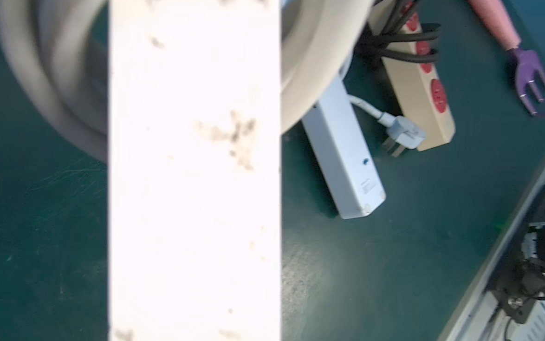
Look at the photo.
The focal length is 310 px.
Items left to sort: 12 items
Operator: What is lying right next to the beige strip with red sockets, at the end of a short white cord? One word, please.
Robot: Plug
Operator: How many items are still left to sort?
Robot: There are 12 items left to sort.
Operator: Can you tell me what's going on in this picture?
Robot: A big, very bright white object and a thick pale coil fill the left and middle of the view, with power strips, a plug and a purple fork-like tool lying on a dark green surface.
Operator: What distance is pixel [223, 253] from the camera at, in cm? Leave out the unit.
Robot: 5.3
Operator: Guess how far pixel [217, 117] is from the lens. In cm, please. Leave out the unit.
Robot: 5.4
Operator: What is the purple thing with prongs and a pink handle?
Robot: A small fork-like tool
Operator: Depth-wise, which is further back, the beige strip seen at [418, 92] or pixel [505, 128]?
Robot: pixel [505, 128]
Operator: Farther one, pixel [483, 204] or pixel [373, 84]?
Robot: pixel [483, 204]
